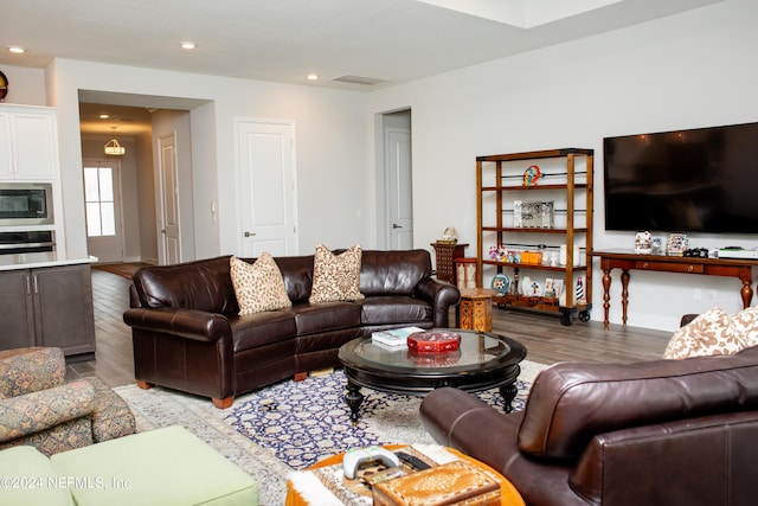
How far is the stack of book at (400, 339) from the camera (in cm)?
359.8
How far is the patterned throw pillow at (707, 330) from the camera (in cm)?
198.4
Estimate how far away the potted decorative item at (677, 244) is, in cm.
509.0
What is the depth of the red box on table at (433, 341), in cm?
338.7
